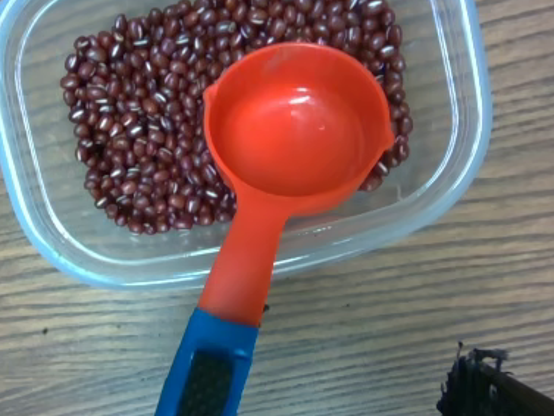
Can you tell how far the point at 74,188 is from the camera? 22 centimeters.
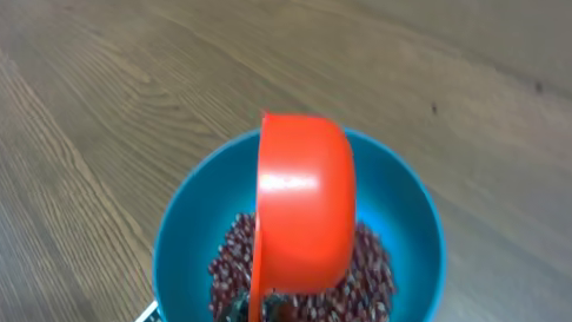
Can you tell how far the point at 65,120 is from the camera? 46 centimeters.
